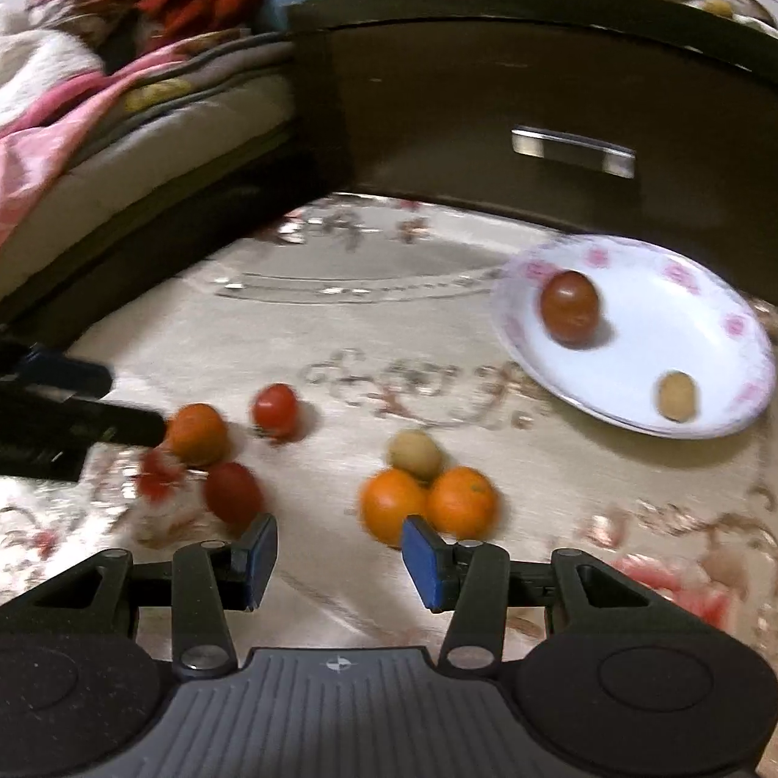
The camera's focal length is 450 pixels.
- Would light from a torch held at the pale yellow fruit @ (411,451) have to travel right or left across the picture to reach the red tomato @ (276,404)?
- Left
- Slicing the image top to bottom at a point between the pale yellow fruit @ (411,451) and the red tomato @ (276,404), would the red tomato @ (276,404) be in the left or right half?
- Left
